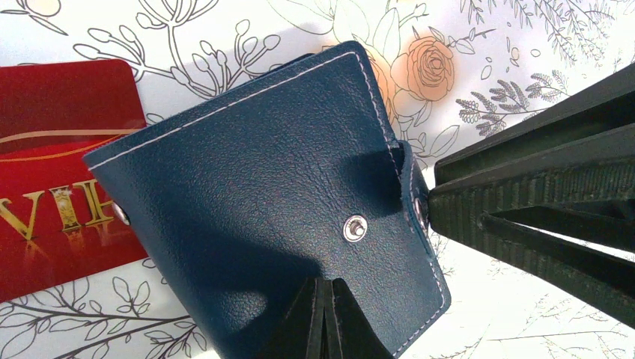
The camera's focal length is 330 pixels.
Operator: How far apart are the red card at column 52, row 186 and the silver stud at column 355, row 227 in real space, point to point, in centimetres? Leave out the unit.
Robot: 8.1
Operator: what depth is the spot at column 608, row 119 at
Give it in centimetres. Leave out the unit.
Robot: 8.4
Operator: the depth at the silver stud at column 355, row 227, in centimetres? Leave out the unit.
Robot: 10.0
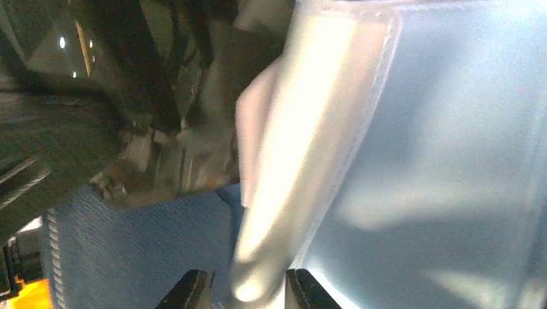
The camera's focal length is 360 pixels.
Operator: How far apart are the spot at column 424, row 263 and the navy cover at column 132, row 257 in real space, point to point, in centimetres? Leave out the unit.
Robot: 8.9
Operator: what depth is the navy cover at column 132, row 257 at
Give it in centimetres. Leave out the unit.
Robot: 11.7
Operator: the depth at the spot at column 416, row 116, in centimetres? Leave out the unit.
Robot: 8.7
